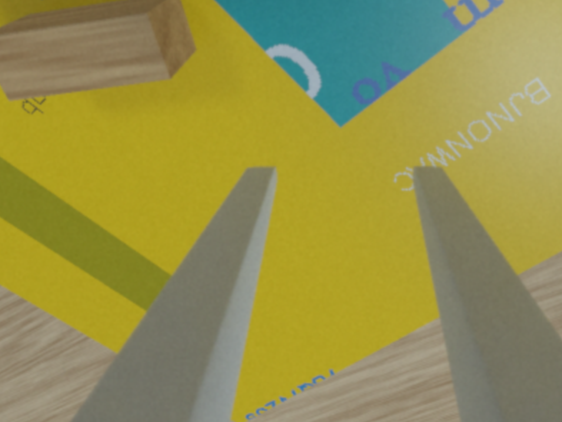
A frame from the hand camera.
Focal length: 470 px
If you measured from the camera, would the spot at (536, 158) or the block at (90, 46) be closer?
the block at (90, 46)
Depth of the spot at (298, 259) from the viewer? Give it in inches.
9.7 inches
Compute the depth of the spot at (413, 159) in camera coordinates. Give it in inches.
7.9 inches
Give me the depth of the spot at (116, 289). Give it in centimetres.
27.4 centimetres
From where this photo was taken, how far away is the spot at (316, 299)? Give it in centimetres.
26.1 centimetres
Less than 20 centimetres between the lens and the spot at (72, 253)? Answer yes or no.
no
